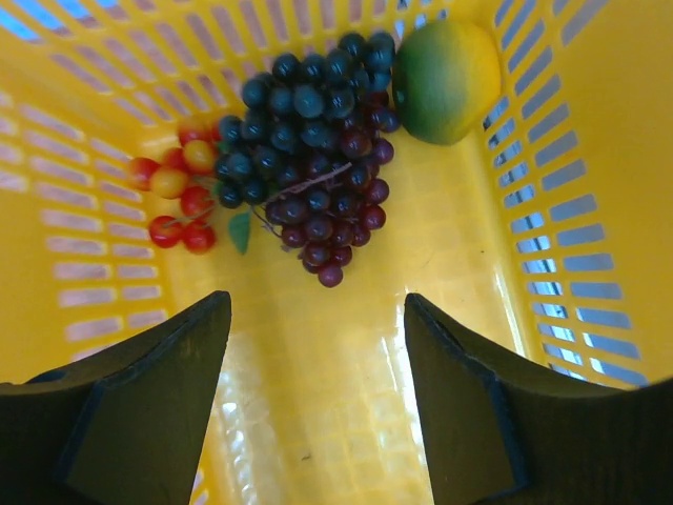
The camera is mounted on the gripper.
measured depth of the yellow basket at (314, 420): 302 mm
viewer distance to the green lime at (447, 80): 235 mm
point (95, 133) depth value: 266 mm
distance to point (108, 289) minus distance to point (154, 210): -60 mm
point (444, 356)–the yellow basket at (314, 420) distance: 232 mm
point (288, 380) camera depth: 304 mm
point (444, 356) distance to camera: 97 mm
